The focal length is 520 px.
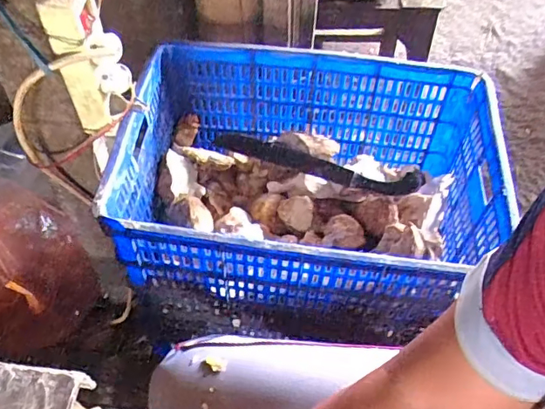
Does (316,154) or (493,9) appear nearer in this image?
(316,154)

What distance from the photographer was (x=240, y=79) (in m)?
1.008

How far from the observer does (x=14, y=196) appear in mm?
1227

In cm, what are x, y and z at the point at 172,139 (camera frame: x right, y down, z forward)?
(-20.4, -13.0, 106.7)

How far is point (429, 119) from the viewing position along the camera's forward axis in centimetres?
100.7

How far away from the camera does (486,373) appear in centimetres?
33.1

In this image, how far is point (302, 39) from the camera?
1.200 m

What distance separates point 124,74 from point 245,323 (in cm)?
50.9

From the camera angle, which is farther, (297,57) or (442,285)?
(297,57)

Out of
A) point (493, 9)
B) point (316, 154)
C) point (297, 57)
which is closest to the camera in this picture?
point (297, 57)

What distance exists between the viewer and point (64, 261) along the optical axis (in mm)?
1277

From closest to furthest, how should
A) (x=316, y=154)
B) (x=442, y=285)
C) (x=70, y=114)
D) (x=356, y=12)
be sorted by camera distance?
(x=70, y=114) → (x=442, y=285) → (x=316, y=154) → (x=356, y=12)

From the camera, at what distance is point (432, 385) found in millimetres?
373

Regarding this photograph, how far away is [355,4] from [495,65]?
0.805 meters

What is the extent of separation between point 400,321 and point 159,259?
40.8 cm

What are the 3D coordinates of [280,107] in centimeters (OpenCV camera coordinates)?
(1.6, -19.4, 105.7)

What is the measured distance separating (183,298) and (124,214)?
0.188m

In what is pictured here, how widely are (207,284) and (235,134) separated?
39.5 centimetres

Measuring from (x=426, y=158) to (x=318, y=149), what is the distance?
0.232 metres

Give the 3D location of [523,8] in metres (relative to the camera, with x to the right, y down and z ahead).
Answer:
(0.909, -0.707, 1.902)

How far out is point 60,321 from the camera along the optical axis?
3.855 ft

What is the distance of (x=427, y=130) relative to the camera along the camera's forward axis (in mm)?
1032

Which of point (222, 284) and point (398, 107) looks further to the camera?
point (398, 107)
